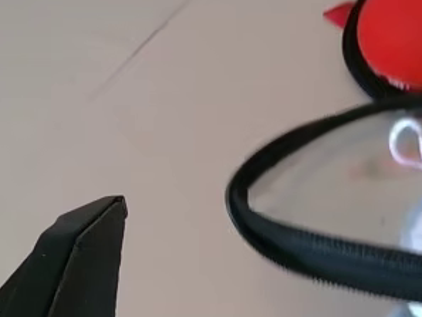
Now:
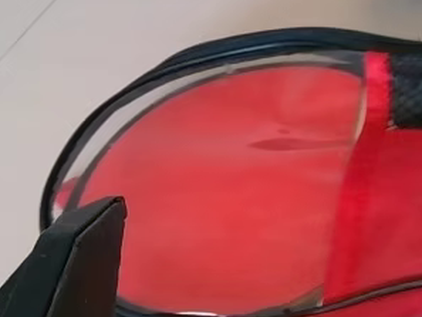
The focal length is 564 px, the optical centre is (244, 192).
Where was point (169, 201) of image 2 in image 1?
out of view
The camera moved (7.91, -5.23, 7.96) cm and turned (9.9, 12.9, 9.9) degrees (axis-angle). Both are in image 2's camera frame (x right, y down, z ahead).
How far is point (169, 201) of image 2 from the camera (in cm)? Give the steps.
Same point in image 1: out of view, so can't triangulate
Depth ≈ 26.2 cm
